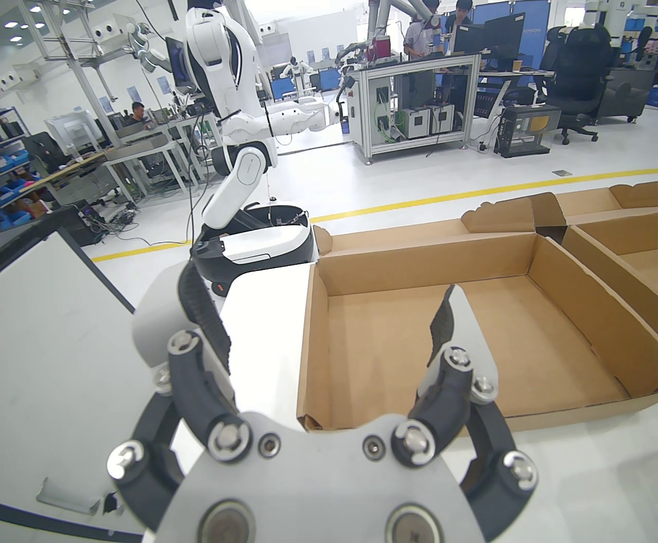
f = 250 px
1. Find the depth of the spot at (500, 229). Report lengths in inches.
15.3 in.
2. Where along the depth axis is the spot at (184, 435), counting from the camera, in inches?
10.0 in.
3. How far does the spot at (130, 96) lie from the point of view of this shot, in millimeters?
4011 mm.
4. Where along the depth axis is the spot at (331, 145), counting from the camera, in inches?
138.7 in.
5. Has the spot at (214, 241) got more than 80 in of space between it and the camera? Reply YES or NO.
NO.
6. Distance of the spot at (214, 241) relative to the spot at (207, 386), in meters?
1.408 m.
